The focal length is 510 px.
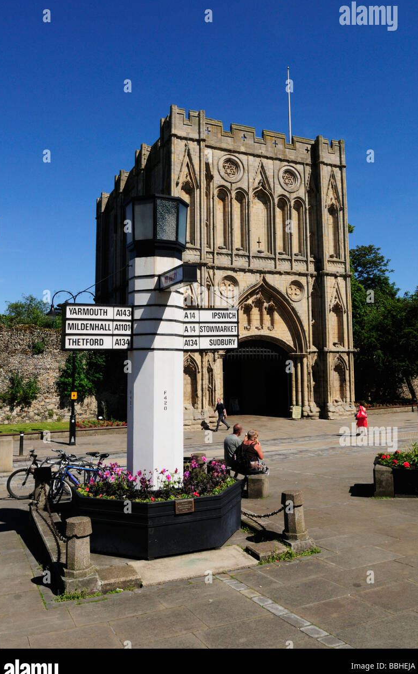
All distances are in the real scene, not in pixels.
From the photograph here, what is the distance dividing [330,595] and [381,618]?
2.32 ft

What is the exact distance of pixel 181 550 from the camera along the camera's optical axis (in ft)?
23.3

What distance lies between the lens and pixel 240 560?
275 inches

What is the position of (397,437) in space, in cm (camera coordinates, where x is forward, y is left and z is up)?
(1996, -735, -390)

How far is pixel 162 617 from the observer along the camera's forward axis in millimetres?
5306

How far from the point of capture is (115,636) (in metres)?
4.90

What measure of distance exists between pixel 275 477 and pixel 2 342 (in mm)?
19614

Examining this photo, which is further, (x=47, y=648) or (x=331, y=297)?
(x=331, y=297)

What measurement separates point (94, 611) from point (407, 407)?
30140 millimetres

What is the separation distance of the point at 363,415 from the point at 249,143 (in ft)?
55.1

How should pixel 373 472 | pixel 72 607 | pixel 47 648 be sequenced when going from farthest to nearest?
pixel 373 472
pixel 72 607
pixel 47 648

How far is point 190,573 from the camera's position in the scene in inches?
257

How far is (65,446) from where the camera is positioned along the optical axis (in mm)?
19245

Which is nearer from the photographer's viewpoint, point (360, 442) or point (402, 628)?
point (402, 628)

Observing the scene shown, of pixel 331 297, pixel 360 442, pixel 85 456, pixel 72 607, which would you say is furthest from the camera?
pixel 331 297

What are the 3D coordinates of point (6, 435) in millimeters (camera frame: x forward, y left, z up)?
(20761, 8207, -3962)

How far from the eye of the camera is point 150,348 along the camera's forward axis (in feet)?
25.3

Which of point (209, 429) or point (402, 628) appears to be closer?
point (402, 628)

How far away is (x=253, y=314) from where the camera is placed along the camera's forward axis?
28581mm

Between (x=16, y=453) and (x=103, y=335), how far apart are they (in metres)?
12.3

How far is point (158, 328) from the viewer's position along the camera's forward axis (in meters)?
7.73
